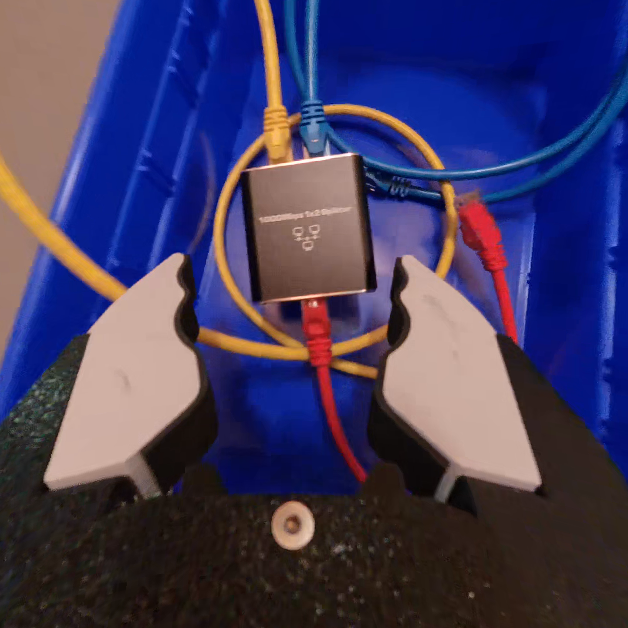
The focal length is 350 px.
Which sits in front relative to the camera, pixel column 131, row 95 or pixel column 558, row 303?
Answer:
Pixel column 131, row 95
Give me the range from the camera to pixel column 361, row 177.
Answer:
13.4 cm
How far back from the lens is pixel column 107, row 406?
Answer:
6.9 cm
